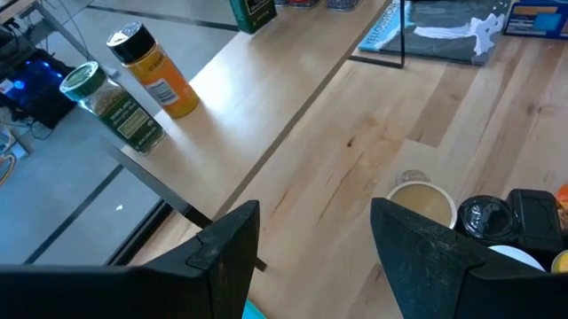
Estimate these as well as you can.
If the camera had to face the lid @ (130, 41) squarely, which way would it rotate, right or left?
left
If I poke the lid on its left side, will it slide toward the centre of the photo?
yes
In the camera's view, which direction should the gripper travel to get farther from the green-lidded jar, left or right?
right
Judging by the camera image, is 'the gripper is not to the right of the green-lidded jar' true or false?
false
